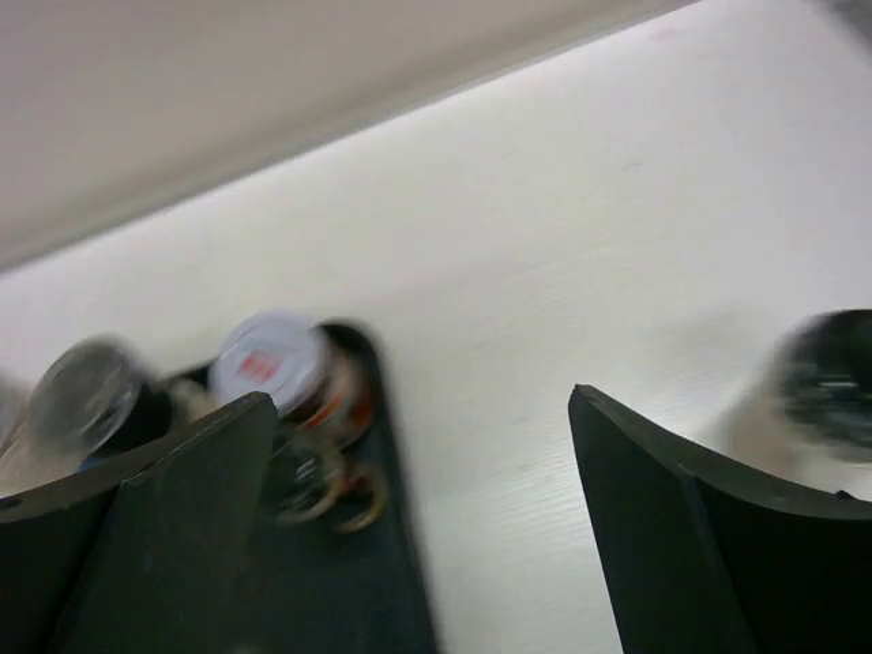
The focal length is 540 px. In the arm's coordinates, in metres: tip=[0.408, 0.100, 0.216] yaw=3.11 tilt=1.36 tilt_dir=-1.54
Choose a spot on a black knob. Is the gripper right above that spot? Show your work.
Black knob: at (831, 382)
Spot straight below the gripper: (520, 511)
Offset right in the image: about 0.136 m
Offset up in the image: about 0.022 m
Image right, in the arm's axes = (cos(yaw), sin(yaw)) = (cos(3.11), sin(3.11)) = (-1.000, 0.032)
Image up, in the arm's axes = (-sin(yaw), cos(yaw)) = (-0.032, -1.000)
Move = offset right * image right + offset up * image up = 0.136 * (-1.000, 0.032) + 0.022 * (-0.032, -1.000) = (-0.137, -0.018) m
New position = tip + move = (0.408, 0.100) + (-0.137, -0.018) = (0.271, 0.082) m
Distance to move = sqrt((-0.137)^2 + (-0.018)^2) = 0.138 m
Lined up (within 0.02 m)? 0.138 >= 0.02, so no
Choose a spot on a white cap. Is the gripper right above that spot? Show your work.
White cap: at (266, 361)
Spot straight below the gripper: (520, 511)
Offset right in the image: about -0.116 m
Offset up in the image: about 0.068 m
Image right, in the arm's axes = (cos(yaw), sin(yaw)) = (cos(3.11), sin(3.11)) = (-1.000, 0.032)
Image up, in the arm's axes = (-sin(yaw), cos(yaw)) = (-0.032, -1.000)
Move = offset right * image right + offset up * image up = -0.116 * (-1.000, 0.032) + 0.068 * (-0.032, -1.000) = (0.114, -0.072) m
New position = tip + move = (0.408, 0.100) + (0.114, -0.072) = (0.522, 0.028) m
Distance to move = sqrt(0.114^2 + (-0.072)^2) = 0.135 m
Lined up (within 0.02 m)? 0.135 >= 0.02, so no
